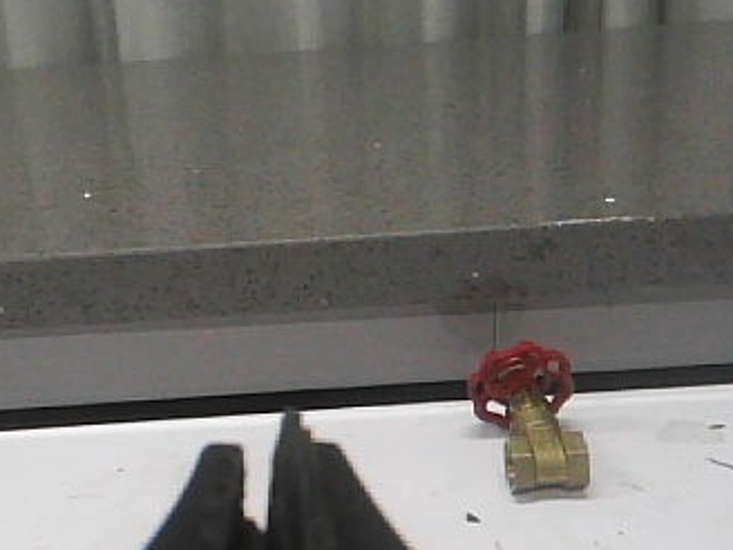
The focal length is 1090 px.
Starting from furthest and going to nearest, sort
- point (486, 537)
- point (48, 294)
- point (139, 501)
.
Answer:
point (48, 294), point (139, 501), point (486, 537)

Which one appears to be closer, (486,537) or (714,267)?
(486,537)

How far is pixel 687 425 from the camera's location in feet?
1.814

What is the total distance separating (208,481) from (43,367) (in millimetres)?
491

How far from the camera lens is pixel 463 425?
0.561m

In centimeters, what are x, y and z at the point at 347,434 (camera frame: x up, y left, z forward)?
(-8.1, 1.0, 55.5)

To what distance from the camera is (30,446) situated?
55.7 cm

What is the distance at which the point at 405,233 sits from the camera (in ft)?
1.836

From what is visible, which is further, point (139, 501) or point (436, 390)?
point (436, 390)

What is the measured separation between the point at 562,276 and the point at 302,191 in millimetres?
162

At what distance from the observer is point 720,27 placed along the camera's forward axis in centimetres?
111.6

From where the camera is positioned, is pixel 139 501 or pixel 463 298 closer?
pixel 139 501

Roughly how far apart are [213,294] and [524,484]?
18.5 cm

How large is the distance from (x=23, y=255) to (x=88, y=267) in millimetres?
34

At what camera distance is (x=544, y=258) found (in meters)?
0.569

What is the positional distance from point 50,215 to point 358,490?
0.547 meters

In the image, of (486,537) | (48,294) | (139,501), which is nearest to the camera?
(486,537)

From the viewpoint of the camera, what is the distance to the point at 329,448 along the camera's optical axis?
11.7 centimetres

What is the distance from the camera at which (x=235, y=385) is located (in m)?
0.589

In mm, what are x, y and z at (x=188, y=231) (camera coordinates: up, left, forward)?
(23, 95, 581)

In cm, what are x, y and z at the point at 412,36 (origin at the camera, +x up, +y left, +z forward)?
(25.0, -4.7, 115.6)

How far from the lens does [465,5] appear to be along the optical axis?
1146 millimetres

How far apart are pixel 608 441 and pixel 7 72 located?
806 millimetres
